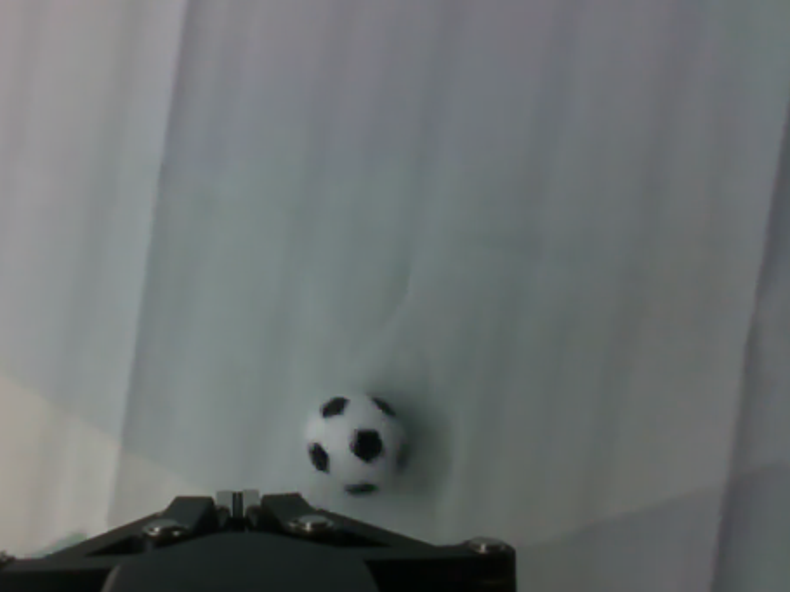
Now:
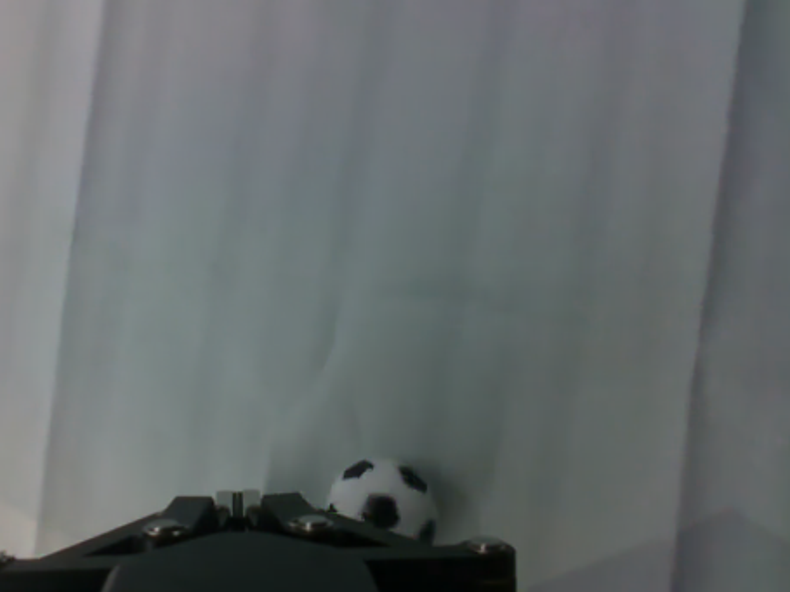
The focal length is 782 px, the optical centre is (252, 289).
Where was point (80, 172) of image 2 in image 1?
[171, 117]
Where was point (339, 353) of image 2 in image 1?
[412, 298]
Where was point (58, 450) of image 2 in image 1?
[140, 379]
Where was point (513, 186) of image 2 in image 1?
[587, 146]
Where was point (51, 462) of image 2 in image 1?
[133, 390]
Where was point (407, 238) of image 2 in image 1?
[482, 192]
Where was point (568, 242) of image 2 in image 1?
[638, 201]
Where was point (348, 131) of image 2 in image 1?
[430, 86]
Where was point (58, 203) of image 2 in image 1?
[148, 146]
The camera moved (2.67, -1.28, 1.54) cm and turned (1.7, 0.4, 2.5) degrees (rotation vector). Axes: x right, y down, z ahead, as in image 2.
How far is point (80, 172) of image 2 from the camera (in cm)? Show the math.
Same point in image 1: (171, 117)
Lens distortion: small
With the camera's turn undone = (171, 117) rotated by (-1.7, -0.4, -2.5) degrees = (159, 145)
Disparity in x = 159 - 80 = 79 px
Pixels from centre = 159 - 252 = -93 px
Depth = (focal length * move right - pixels from centre * move ahead) / disparity = (782 * 2.67 - (-93) * 1.54) / 79 = (2087.94 - (-143.22)) / 79 = 2231.16 / 79 = 28.2 cm
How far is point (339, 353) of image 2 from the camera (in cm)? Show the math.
Same point in image 1: (412, 298)
Lens distortion: small
With the camera's turn undone = (412, 298) rotated by (-1.7, -0.4, -2.5) degrees = (407, 314)
Disparity in x = 407 - 339 = 68 px
Pixels from centre = 407 - 252 = 155 px
Depth = (focal length * move right - pixels from centre * move ahead) / disparity = (782 * 2.67 - 155 * 1.54) / 68 = (2087.94 - 238.7) / 68 = 1849.24 / 68 = 27.2 cm
